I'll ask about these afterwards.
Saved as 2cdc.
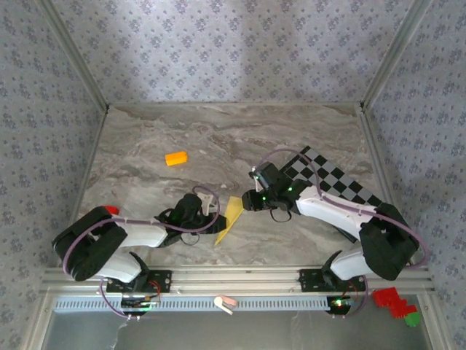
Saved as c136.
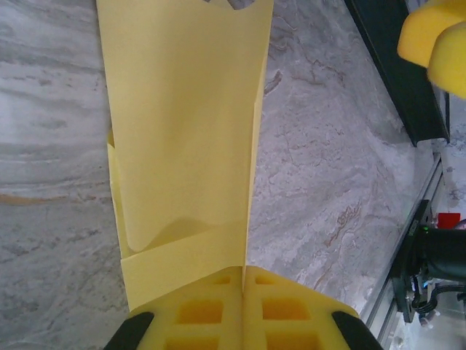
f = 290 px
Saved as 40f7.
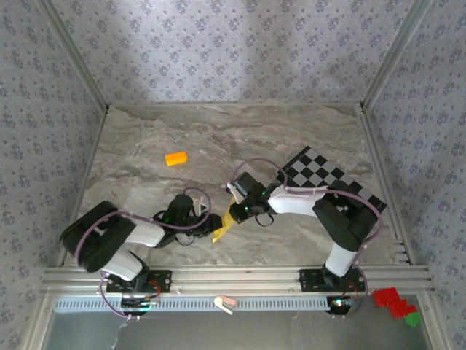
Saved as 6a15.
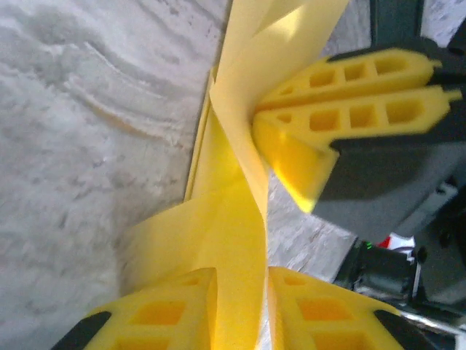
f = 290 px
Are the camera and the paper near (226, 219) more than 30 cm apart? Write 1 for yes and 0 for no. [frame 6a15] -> 0
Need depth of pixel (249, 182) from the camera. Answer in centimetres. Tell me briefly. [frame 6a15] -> Roughly 10.5 cm.
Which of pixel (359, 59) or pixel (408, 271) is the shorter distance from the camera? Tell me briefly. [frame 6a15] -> Should be pixel (359, 59).
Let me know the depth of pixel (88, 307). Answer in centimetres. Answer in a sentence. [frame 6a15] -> Pixel (88, 307) sits about 6.8 cm away.
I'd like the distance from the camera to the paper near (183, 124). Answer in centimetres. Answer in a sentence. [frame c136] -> It's 11.7 cm away.
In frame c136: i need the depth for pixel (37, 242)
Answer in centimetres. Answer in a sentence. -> Its depth is about 7.8 cm.
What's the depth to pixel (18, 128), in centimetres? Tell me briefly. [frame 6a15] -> Looks like 5.1 cm.
